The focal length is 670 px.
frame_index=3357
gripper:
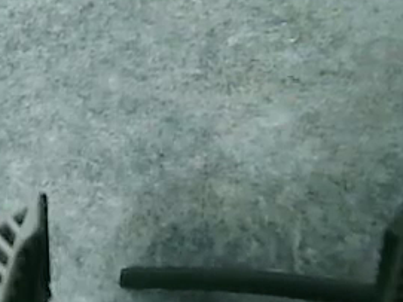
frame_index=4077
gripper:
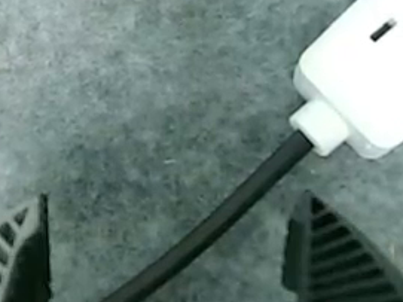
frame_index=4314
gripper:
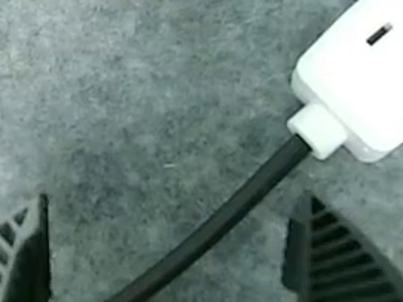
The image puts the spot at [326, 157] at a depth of 0.169m.
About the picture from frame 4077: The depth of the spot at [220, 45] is 0.173m.
